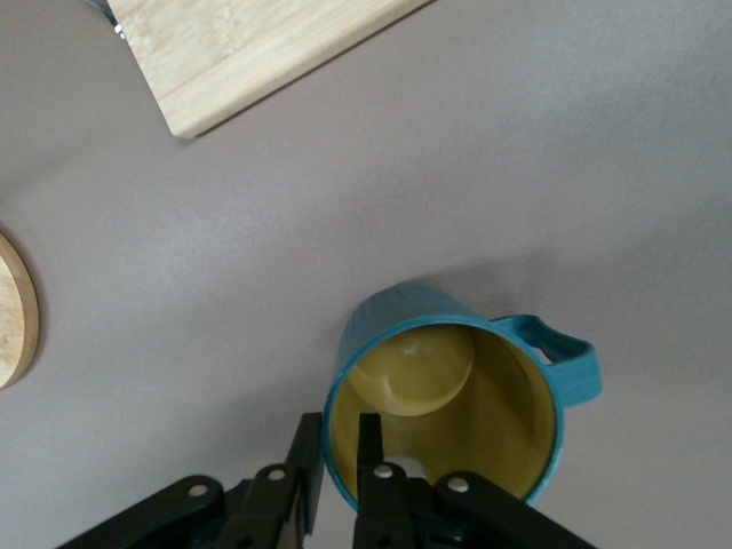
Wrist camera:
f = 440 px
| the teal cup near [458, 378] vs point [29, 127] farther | Point [29, 127]. |
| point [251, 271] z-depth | 26.0 cm. |
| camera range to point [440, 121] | 22.4 cm. |
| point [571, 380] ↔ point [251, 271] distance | 17.9 cm. |
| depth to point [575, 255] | 22.4 cm. |
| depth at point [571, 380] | 15.5 cm. |
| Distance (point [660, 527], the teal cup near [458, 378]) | 14.6 cm. |
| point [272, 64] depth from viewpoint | 22.3 cm. |
